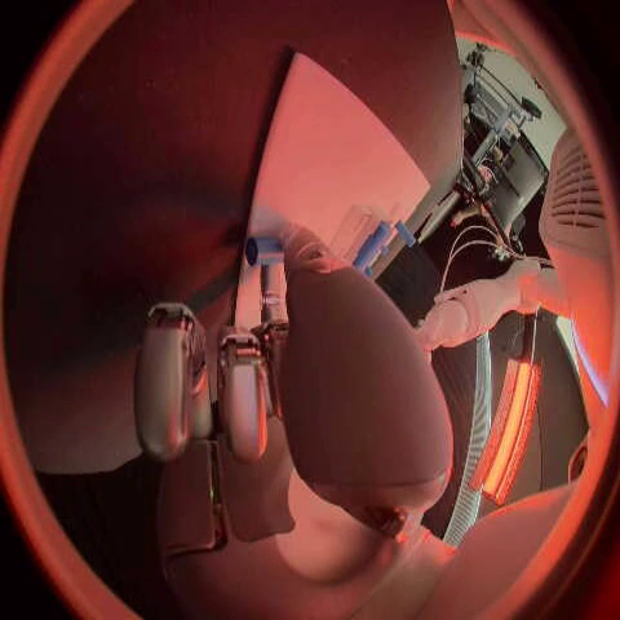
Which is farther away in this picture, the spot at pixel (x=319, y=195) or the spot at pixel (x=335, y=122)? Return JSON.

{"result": "spot at pixel (x=319, y=195)"}

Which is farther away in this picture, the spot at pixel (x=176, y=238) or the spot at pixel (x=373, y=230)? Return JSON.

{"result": "spot at pixel (x=373, y=230)"}

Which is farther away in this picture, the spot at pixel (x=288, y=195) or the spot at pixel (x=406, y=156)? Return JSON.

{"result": "spot at pixel (x=406, y=156)"}

